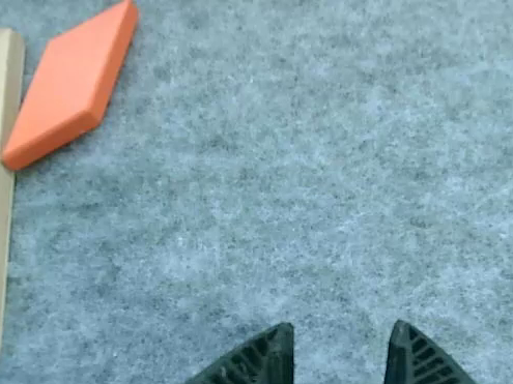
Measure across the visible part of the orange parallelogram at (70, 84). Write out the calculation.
True span ~ 2.7 cm
Edge pixels: (37, 71), (110, 100)
Span in the image = sqrt((110 - 37)**2 + (100 - 71)**2) = 79 px
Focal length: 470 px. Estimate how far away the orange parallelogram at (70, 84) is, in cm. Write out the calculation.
Distance from the camera = focal length * true span / span in the image = 470 * 2.7 / 79 = 16.1 cm
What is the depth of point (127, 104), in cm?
17.2
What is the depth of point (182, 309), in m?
0.150
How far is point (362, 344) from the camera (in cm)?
14.5
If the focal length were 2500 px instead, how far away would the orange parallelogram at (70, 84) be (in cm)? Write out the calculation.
Distance from the camera = focal length * true span / span in the image = 2500 * 2.7 / 79 = 85.4 cm
